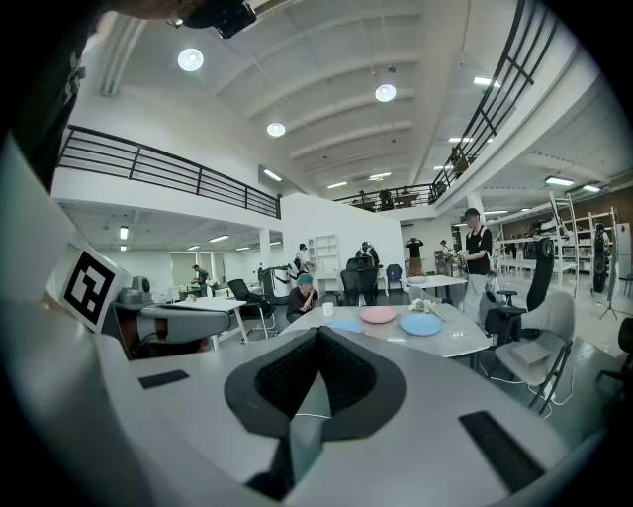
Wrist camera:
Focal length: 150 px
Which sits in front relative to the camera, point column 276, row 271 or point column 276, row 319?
Point column 276, row 319.
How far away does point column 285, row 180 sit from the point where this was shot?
20.5 feet.
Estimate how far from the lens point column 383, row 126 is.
15.0 feet.
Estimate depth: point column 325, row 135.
16.8 feet.
